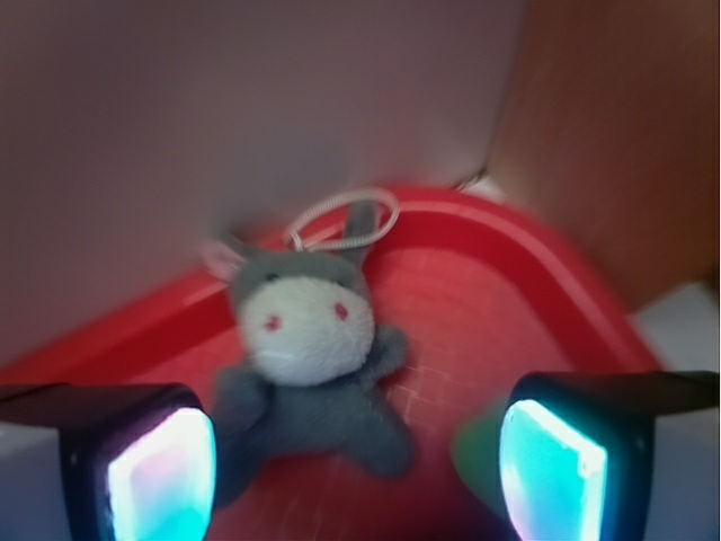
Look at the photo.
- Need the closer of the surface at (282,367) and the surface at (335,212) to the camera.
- The surface at (282,367)
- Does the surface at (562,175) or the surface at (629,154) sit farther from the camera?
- The surface at (562,175)
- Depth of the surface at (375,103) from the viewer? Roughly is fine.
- Approx. 0.11 metres
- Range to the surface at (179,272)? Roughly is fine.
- Approx. 0.13 metres
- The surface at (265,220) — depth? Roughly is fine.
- Approx. 0.13 metres
